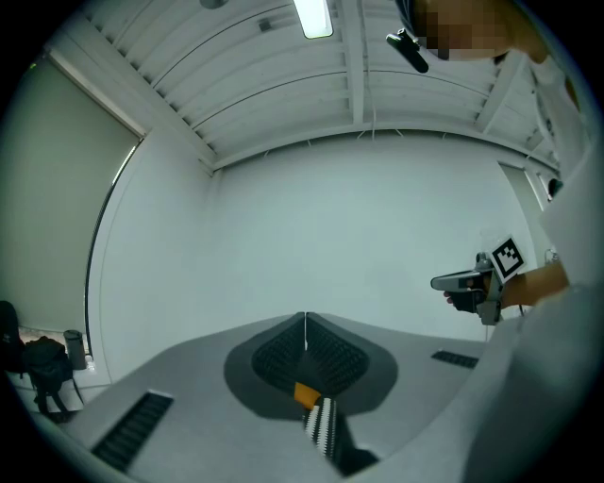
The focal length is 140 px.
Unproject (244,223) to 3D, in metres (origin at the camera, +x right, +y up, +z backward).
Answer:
(-0.650, 0.209, -1.490)

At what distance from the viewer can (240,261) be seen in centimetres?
135.0

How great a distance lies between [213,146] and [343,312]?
106.25 inches

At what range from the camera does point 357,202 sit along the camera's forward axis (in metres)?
1.23

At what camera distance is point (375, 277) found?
100.4cm

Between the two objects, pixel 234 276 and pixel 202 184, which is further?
pixel 202 184

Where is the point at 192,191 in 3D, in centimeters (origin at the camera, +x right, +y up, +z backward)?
(-142.9, 64.6, -150.6)

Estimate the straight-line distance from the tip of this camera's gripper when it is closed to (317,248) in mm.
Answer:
1092

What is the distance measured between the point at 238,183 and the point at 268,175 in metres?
0.47

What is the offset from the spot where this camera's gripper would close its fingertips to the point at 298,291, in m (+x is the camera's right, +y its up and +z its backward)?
(-0.052, -0.347, -1.013)

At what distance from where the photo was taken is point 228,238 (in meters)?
1.48

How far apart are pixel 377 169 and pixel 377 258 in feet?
3.07

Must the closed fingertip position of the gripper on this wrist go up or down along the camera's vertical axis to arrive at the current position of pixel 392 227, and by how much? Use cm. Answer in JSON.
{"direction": "up", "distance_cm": 17.3}

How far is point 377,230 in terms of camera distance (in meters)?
1.11

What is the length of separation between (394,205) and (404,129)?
1311mm

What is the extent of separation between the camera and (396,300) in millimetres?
909

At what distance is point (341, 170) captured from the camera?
1.39 metres

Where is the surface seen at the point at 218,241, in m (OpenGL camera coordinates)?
(-0.994, 0.012, -1.509)

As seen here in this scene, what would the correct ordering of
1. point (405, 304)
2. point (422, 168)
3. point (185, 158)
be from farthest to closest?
point (185, 158) > point (422, 168) > point (405, 304)

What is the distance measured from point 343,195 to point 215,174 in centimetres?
194.0

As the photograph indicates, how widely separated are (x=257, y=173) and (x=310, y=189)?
0.83 metres

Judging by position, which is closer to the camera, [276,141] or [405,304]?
[405,304]

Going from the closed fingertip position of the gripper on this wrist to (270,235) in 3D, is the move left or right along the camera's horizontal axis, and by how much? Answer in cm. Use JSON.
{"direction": "left", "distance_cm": 33.5}

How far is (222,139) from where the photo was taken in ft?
5.31

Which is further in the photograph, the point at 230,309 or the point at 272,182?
the point at 272,182

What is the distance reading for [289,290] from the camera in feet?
3.75

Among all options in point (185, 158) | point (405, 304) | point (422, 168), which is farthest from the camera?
point (185, 158)
